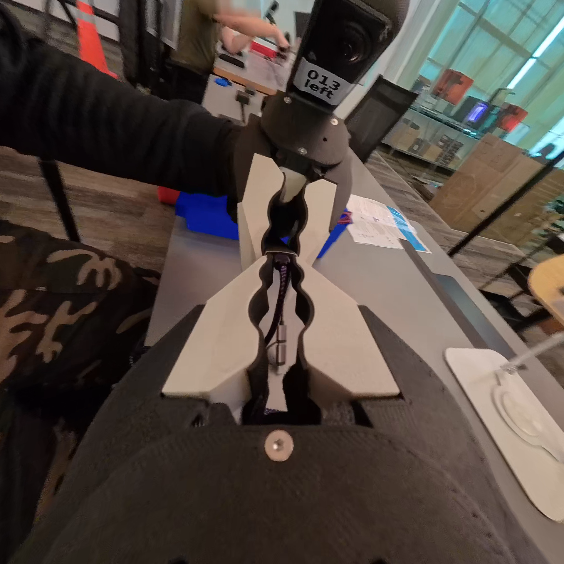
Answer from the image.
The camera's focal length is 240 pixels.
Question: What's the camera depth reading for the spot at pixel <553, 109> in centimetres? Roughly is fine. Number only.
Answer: 417

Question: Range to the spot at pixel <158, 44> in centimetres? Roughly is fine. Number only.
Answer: 131

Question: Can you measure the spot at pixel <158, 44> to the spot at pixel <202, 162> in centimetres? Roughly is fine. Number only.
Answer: 168

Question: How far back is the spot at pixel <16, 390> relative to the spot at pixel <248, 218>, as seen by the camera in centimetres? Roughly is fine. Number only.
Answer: 9

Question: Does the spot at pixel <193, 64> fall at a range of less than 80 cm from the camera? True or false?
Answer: false

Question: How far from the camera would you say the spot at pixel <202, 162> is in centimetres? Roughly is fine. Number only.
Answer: 26

